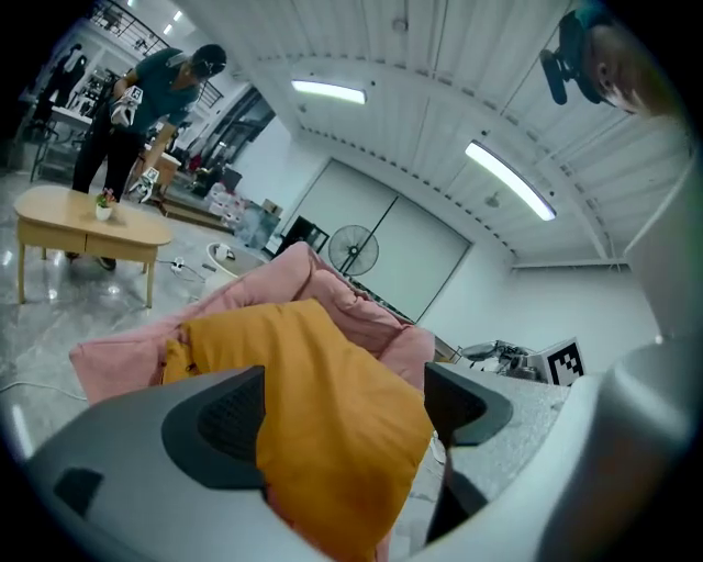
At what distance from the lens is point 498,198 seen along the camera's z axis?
5.057 feet

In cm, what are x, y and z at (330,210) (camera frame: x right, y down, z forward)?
(-43.5, -155.2, 331.6)

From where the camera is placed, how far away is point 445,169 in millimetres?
2086

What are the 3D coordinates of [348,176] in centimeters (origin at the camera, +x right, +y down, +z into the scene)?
(-4.5, -232.7, 322.6)

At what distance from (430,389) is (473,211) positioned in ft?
11.559

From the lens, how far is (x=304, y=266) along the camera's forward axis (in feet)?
1.935

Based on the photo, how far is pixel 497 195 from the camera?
153.6cm

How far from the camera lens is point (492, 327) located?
2.396m

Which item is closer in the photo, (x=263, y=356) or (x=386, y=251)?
(x=263, y=356)

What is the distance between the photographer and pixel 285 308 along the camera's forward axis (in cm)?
39.3

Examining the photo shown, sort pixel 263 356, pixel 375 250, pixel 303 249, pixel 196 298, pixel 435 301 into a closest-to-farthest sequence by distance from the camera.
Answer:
pixel 263 356, pixel 303 249, pixel 196 298, pixel 375 250, pixel 435 301

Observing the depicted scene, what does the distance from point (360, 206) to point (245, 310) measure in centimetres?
334.5

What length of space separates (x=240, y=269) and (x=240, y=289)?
0.759m

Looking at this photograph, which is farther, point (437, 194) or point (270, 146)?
point (270, 146)

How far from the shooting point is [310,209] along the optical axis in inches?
133.14

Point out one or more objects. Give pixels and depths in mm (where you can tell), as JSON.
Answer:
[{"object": "orange pillow", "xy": [319, 418], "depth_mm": 210}, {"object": "pink bin", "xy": [121, 358]}, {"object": "person", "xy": [143, 98]}]

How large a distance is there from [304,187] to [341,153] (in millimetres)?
1080

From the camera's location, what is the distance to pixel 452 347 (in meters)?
2.816
